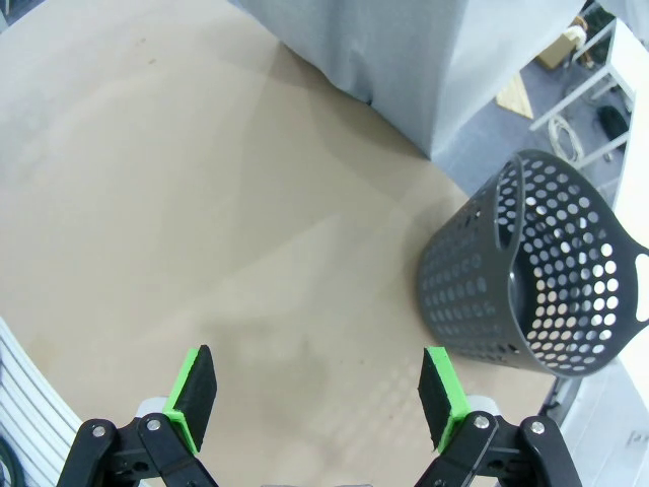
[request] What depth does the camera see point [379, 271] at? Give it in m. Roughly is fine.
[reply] 0.47 m
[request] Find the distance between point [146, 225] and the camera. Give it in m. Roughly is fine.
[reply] 0.41 m
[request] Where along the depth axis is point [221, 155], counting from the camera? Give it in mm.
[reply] 457 mm
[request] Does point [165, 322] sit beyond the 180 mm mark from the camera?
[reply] yes
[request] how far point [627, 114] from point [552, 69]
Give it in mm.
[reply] 1094 mm
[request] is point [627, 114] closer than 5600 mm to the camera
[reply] yes
